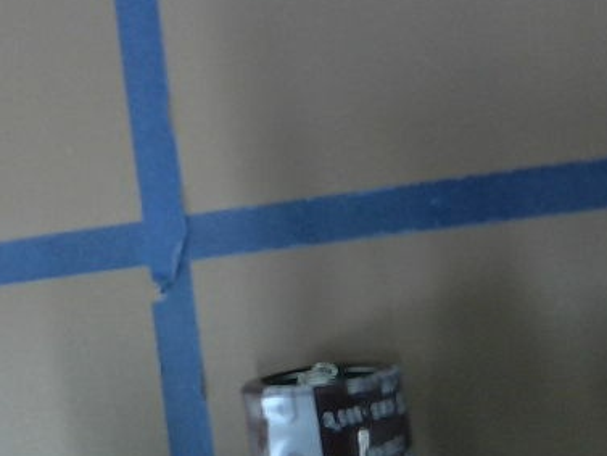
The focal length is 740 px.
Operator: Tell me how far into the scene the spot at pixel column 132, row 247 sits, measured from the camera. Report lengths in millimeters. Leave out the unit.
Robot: 164
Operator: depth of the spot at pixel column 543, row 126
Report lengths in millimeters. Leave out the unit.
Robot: 150
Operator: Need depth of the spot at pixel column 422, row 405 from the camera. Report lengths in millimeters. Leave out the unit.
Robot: 152
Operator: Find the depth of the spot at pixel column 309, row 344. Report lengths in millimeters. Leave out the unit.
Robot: 156
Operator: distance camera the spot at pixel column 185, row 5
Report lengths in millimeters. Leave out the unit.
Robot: 164
